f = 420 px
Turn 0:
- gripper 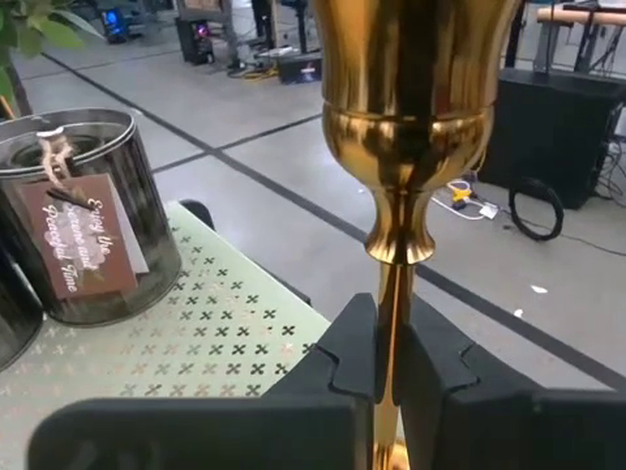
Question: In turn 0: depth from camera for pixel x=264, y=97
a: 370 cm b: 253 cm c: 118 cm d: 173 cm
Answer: a

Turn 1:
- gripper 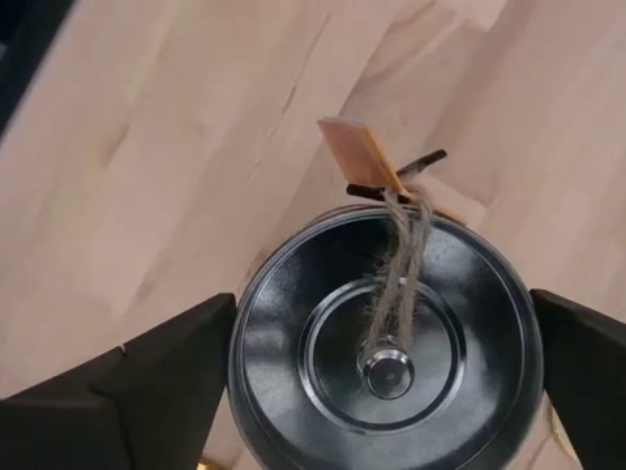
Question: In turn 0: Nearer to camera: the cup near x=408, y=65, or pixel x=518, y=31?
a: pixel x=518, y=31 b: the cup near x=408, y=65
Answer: b

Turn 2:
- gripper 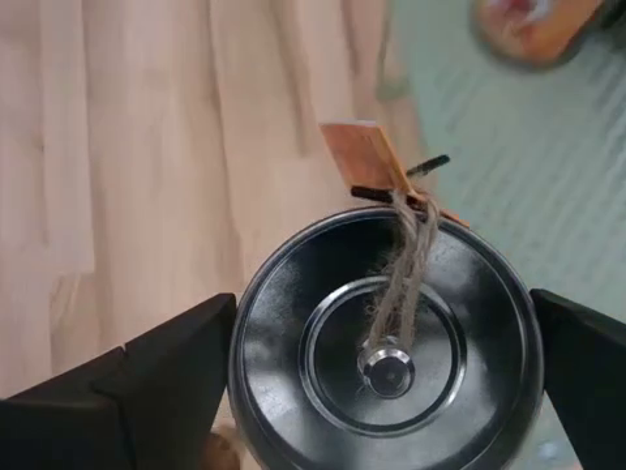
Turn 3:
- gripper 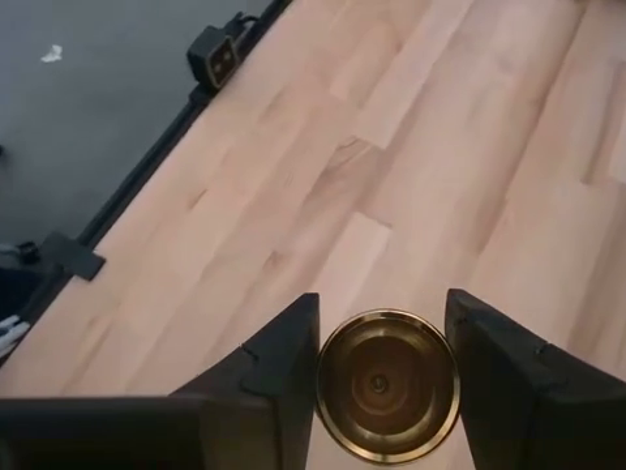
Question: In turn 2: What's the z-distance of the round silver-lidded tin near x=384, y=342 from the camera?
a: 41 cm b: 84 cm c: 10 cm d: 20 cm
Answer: c

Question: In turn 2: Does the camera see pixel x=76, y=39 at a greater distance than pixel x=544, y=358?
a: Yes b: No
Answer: a

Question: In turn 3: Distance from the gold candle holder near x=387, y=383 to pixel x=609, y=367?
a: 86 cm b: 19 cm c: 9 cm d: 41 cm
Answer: d

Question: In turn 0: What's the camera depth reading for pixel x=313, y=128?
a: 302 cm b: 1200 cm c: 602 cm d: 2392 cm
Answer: a

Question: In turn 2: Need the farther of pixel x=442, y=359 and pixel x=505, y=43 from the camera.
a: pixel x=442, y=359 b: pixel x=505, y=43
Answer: b

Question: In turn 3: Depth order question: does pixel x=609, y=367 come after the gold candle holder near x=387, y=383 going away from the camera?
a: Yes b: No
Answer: a

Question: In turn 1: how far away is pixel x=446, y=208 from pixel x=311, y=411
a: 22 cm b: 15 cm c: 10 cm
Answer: b

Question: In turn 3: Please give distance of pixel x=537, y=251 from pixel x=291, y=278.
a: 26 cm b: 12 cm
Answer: a

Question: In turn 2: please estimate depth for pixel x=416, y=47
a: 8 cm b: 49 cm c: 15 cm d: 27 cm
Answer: d

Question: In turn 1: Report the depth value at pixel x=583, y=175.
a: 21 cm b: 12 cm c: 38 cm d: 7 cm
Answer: a

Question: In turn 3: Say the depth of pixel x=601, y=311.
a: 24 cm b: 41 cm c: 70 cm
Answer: b

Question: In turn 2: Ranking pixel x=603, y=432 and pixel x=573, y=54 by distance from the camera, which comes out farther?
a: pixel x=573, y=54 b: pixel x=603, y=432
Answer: a

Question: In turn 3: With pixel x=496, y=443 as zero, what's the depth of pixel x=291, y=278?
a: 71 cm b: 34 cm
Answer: b

